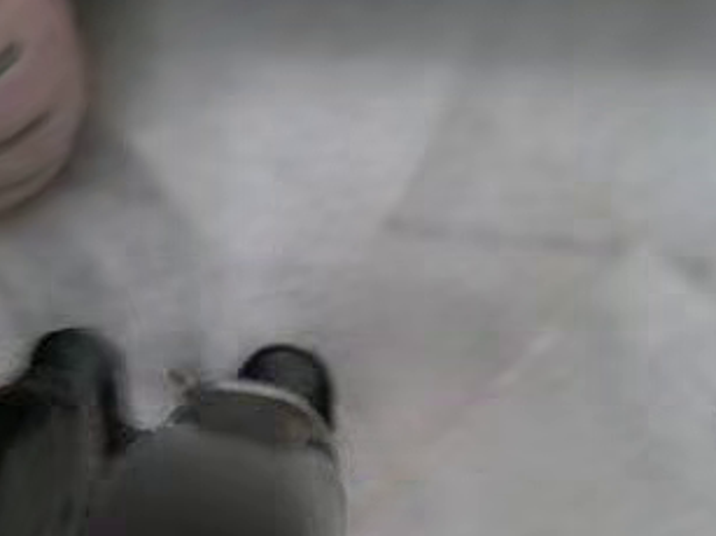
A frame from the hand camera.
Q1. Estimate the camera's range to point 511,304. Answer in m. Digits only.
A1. 0.574

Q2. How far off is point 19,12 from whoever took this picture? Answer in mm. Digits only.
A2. 416

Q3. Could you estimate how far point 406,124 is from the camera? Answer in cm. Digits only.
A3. 57.1

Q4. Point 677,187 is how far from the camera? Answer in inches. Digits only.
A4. 22.4

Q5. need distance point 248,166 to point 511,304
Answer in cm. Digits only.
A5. 17.9

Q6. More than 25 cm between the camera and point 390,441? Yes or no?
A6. yes

